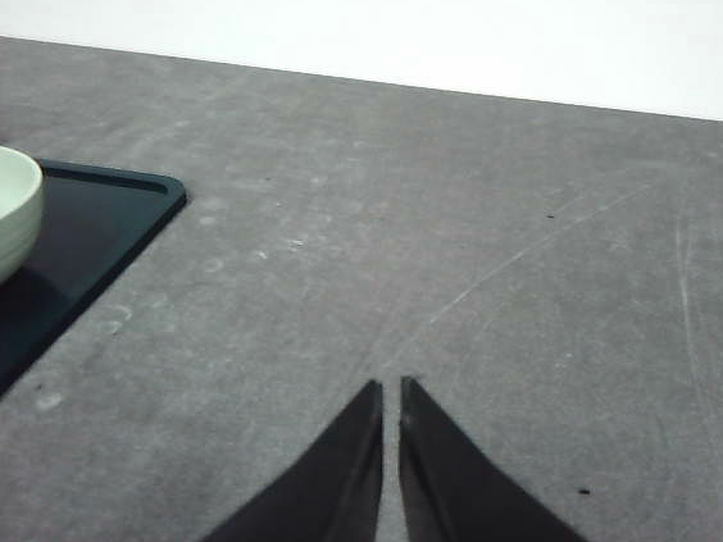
Input: Between pixel (141, 27) and pixel (533, 522), what's closest to the camera?
Output: pixel (533, 522)
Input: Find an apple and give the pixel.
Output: not in this picture
Input: Any tray in view? Answer yes or no.
Output: yes
Input: Checking: how far is pixel (217, 331) from my camera right now?
Output: 0.316 meters
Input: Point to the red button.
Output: red button not visible
